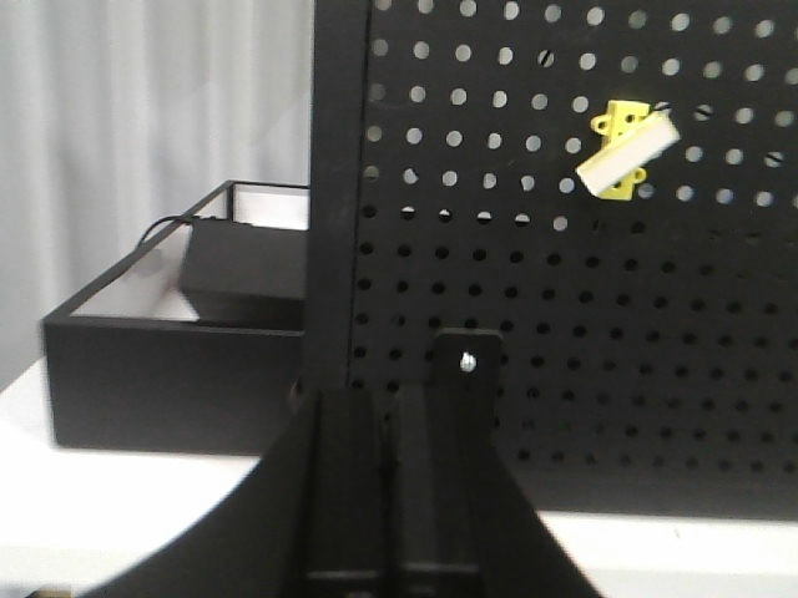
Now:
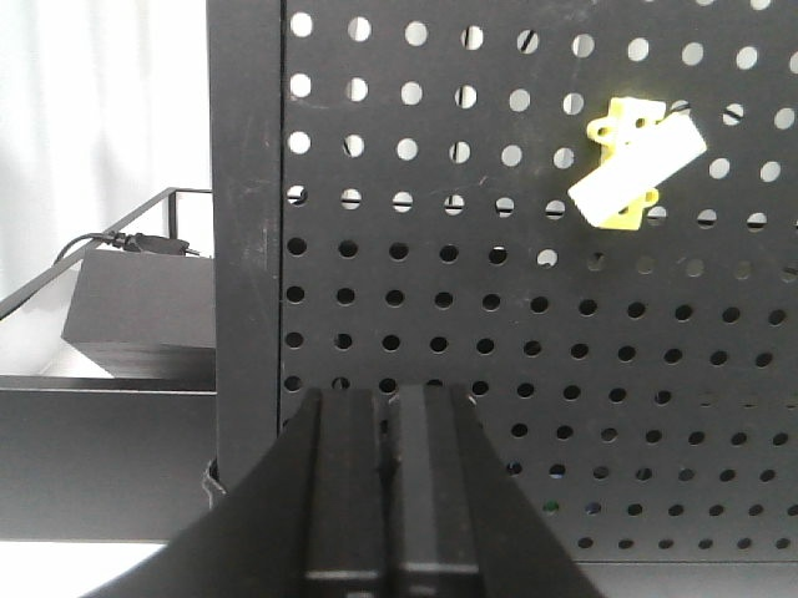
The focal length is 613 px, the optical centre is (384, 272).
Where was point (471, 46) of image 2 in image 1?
[504, 62]
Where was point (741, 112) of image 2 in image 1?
[709, 111]
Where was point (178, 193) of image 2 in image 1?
[237, 185]
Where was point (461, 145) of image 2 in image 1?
[495, 135]
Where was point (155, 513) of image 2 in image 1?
[244, 432]
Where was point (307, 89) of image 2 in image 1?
[382, 94]
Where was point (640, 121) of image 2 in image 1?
[630, 117]
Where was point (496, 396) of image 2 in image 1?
[520, 333]
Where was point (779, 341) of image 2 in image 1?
[746, 293]
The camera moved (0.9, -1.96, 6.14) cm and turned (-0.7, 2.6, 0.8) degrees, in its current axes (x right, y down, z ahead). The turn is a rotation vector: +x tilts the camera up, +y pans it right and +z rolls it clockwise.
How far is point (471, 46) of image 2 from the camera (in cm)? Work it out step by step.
In image 1: (504, 62)
Lens distortion: small
With the camera's turn undone = (504, 62) rotated by (0.7, -2.6, -0.8) degrees = (473, 54)
Parallax in y = 54 - 46 = 8 px, too small to triangulate
Estimated depth ≈ 17.5 cm
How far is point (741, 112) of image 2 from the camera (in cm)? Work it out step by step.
In image 1: (709, 111)
Lens distortion: small
With the camera's turn undone = (709, 111) rotated by (0.7, -2.6, -0.8) degrees = (673, 102)
Parallax in x = 673 - 741 = -68 px
Pixels from centre = 673 - 384 = 289 px
Depth = (focal length · move right - pixels from centre · move ahead) / parallax = (613 · 0.9 - 289 · 6.14) / (-68) = (551.7 - 1774.46) / (-68) = -1222.76 / (-68) = 18.0 cm
